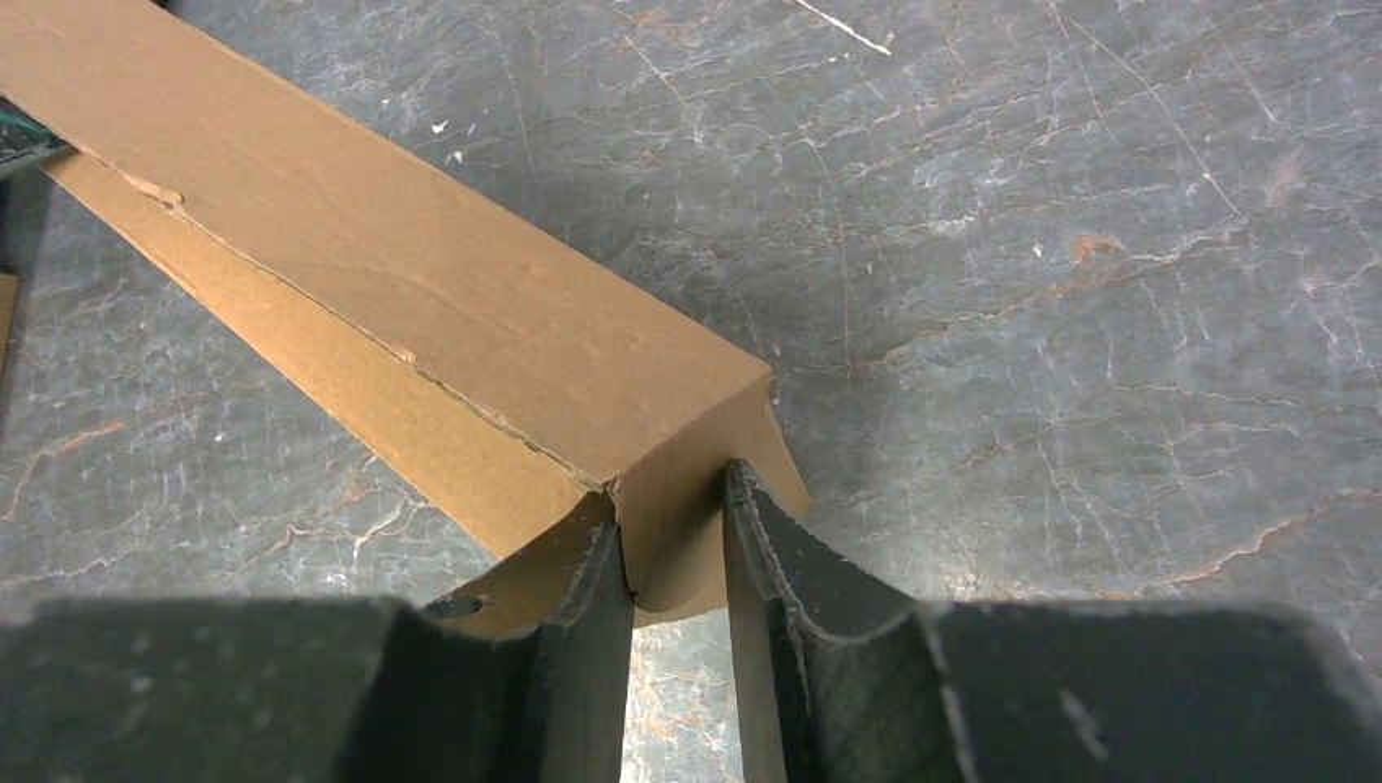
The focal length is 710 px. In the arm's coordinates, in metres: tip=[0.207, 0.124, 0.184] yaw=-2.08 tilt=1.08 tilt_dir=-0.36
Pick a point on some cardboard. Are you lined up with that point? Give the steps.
Cardboard: pixel (535, 390)
Where the gripper would land, going straight down: (680, 473)
Error right in the picture ≈ -0.019 m
Error up in the picture ≈ 0.014 m
Picture right, in the arm's axes = (cos(yaw), sin(yaw)) = (cos(-2.08), sin(-2.08)) = (-0.487, -0.873)
Picture up, in the arm's axes = (-sin(yaw), cos(yaw)) = (0.873, -0.487)
Move = error right × picture right + error up × picture up = -0.019 × (-0.487, -0.873) + 0.014 × (0.873, -0.487) = (0.021, 0.010) m
New position = tip + move = (0.207, 0.124) + (0.021, 0.010) = (0.228, 0.134) m
Distance to move = √(0.021² + 0.010²) = 0.023 m
Lined up (within 0.02 m)? 0.023 ≥ 0.02, so no
